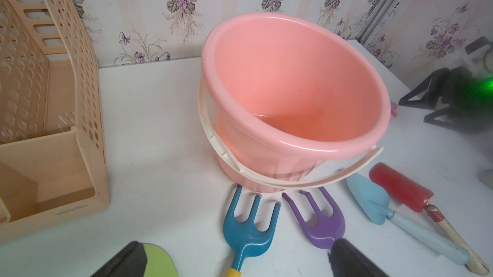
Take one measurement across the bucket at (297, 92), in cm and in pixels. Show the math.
Physical size ≈ 22.2 cm
Opposite edges: (199, 109), (386, 90)
Apparent size = √((386 - 199)² + (109 - 90)²) = 188 px
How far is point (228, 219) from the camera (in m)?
0.278
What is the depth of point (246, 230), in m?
0.270
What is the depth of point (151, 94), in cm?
39.5
